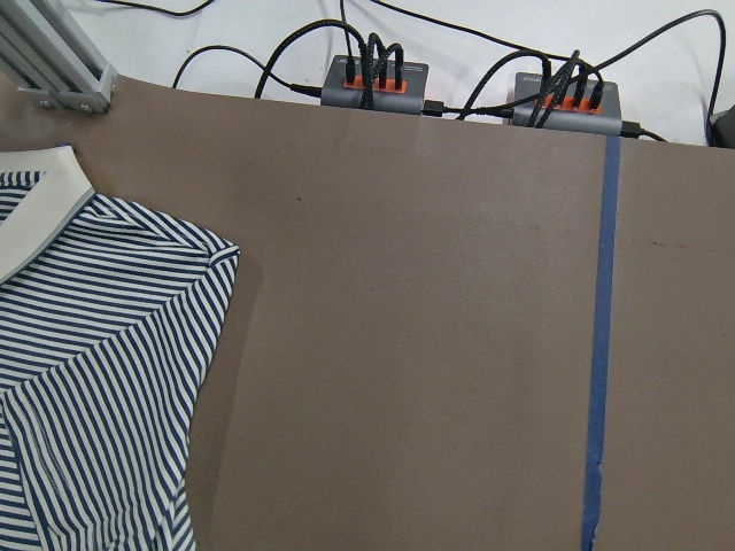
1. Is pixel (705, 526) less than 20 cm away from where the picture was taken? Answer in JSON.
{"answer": false}
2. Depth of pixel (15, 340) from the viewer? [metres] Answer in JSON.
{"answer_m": 0.359}
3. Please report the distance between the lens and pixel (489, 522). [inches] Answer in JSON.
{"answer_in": 12.5}
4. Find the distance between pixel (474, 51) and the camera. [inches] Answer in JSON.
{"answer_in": 20.9}
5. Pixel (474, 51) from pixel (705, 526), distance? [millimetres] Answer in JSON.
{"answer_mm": 442}
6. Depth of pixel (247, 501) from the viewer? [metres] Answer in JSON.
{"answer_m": 0.328}
